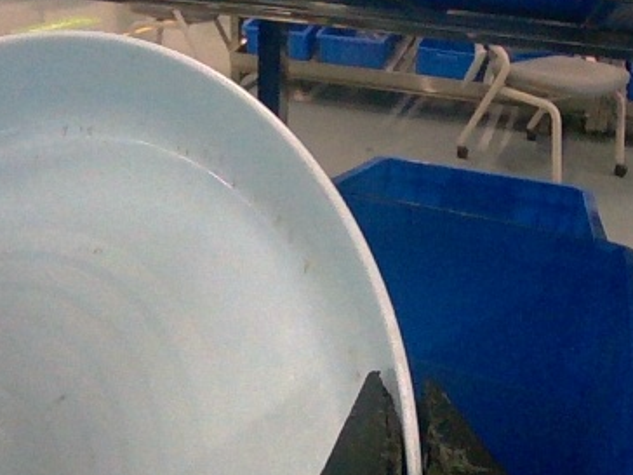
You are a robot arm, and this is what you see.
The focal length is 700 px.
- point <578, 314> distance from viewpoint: 62 centimeters
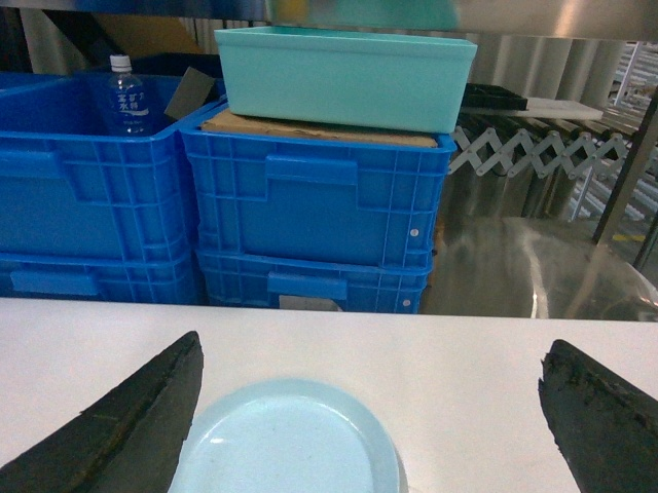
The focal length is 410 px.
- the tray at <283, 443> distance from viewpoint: 36 centimeters
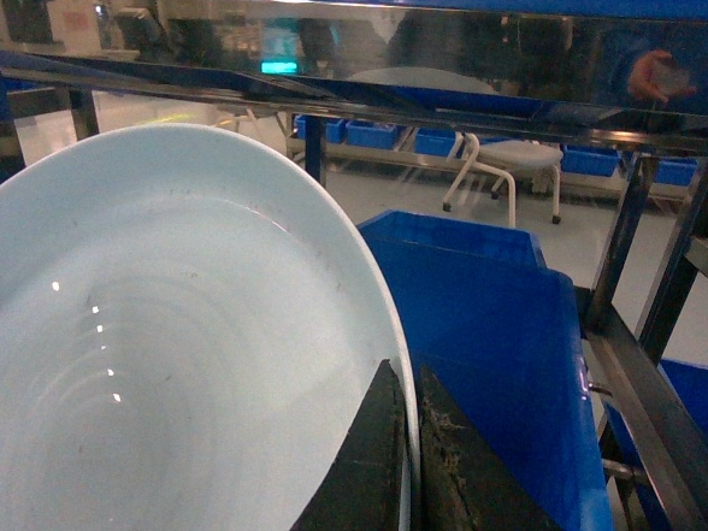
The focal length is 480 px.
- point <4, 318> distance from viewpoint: 14 centimeters
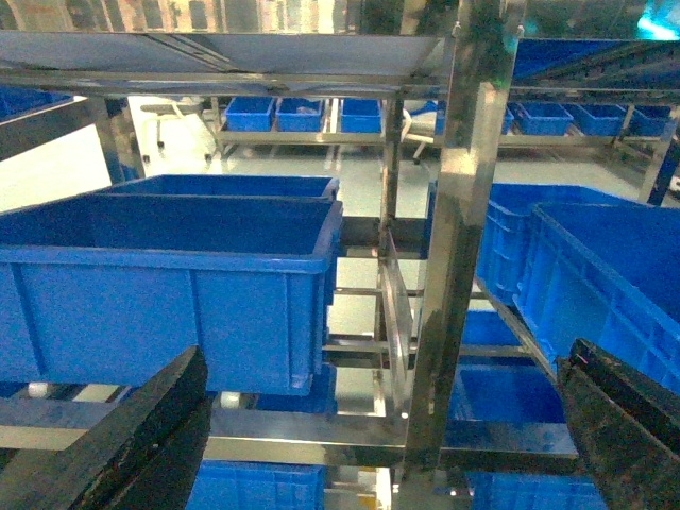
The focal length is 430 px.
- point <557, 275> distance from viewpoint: 55 centimeters
